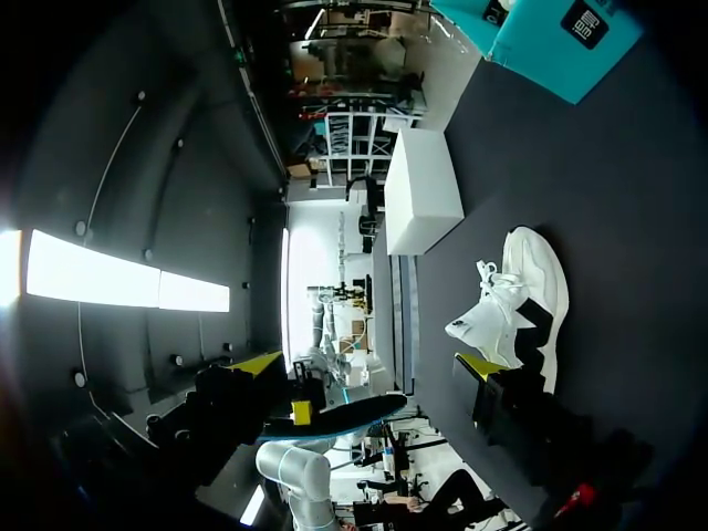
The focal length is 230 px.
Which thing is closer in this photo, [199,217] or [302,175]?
[199,217]

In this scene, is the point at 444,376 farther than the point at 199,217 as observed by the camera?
No

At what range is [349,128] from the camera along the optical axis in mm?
3074

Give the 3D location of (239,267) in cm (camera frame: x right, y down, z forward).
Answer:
(-266.2, -10.5, 420.7)

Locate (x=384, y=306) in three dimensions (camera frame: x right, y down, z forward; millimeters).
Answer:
(120, 296, 1969)

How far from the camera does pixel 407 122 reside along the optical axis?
2974 mm

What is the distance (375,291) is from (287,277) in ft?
9.447

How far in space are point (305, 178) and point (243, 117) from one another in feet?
7.913

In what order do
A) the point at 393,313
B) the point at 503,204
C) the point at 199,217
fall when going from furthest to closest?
the point at 199,217
the point at 393,313
the point at 503,204

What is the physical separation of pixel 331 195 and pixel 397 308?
415.7 cm

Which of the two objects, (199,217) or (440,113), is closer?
(440,113)

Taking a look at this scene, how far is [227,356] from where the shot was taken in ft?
11.261

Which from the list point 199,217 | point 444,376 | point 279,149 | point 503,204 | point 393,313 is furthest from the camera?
point 279,149

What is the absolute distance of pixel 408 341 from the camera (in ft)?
4.188

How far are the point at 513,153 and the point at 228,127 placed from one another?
13.211 feet

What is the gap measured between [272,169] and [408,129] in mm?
4570

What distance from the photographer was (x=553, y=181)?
0.246 m

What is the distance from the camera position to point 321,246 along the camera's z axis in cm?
479.0

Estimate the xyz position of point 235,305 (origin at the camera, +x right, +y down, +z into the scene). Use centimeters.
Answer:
(-264.8, 65.7, 397.6)

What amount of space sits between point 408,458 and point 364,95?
6349 mm

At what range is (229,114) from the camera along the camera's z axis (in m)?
2.427

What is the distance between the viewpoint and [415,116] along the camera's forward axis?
279.6 cm

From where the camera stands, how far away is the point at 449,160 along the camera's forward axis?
0.584 m
